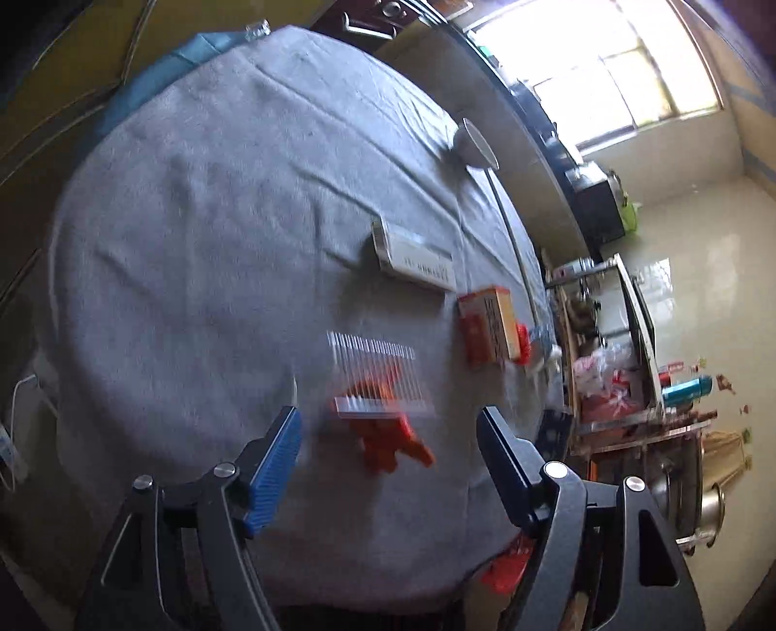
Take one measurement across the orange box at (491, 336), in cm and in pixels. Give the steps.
True size ≈ 8.1 cm
Opposite edges: (481, 289), (497, 364)
Size in the image = sqrt((497 - 481)^2 + (364 - 289)^2) = 77 px
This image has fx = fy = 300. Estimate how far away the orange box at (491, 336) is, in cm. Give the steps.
Depth = focal length * true size / size in the image = 300 * 8.1 / 77 = 31.6 cm
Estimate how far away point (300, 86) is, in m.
0.236
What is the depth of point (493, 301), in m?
0.296
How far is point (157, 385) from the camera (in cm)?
11.4
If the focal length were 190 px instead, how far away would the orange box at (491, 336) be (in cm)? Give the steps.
Depth = focal length * true size / size in the image = 190 * 8.1 / 77 = 20.0 cm
